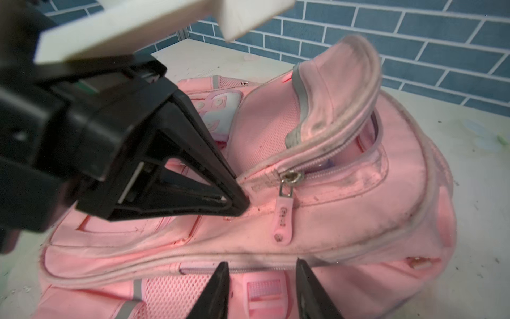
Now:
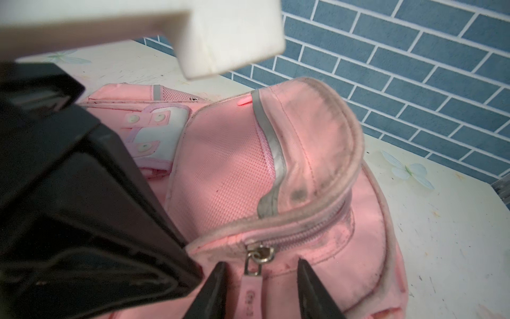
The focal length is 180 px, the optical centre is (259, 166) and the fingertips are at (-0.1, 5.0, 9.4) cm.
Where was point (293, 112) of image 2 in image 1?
[326, 70]
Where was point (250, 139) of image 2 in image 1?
[288, 104]
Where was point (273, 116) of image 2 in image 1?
[306, 78]
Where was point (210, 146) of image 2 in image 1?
[257, 117]
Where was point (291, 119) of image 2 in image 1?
[323, 77]
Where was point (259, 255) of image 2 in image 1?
[290, 179]
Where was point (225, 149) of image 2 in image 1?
[268, 116]
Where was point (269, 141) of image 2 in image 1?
[300, 99]
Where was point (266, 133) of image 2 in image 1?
[299, 94]
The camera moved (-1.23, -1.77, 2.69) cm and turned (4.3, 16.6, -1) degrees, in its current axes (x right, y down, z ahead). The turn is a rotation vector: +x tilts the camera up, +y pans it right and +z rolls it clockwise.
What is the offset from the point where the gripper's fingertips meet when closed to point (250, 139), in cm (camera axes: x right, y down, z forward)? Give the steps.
In image 1: (288, 104)
Lens distortion: small, but non-square pixels can throw off triangulation
Depth: about 13.2 cm
Right of the camera = (x - centre x) * depth / focal length = (250 - 259) * 13.2 / 180 = -0.7 cm
Down from the camera = (y - centre y) * depth / focal length = (139 - 166) * 13.2 / 180 = -2.0 cm
From the fingertips = (right, down, depth) - fingertips = (-0.7, -2.0, 13.2) - (-0.1, 5.0, 9.4) = (-0.6, -7.0, 3.8) cm
If I closed now, would that point be between the fingertips? no
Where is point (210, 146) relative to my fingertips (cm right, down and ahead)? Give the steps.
In image 1: (257, 117)
Lens distortion: small, but non-square pixels can throw off triangulation
Depth: about 14.5 cm
Right of the camera = (x - centre x) * depth / focal length = (210 - 259) * 14.5 / 180 = -3.9 cm
Down from the camera = (y - centre y) * depth / focal length = (146 - 166) * 14.5 / 180 = -1.6 cm
From the fingertips = (right, down, depth) - fingertips = (-3.9, -1.6, 14.5) - (-0.1, 5.0, 9.4) = (-3.8, -6.6, 5.1) cm
If I closed now, would that point be between the fingertips? no
